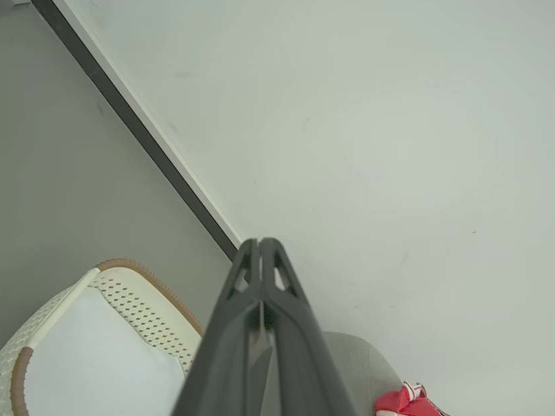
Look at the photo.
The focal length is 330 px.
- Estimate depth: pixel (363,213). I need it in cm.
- 78.9 cm.
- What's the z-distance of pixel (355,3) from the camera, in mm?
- 572 mm.
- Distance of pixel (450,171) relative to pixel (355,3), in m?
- 0.381 m.
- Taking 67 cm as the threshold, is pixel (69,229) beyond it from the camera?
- Nope.
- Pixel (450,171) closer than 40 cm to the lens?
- Nope.
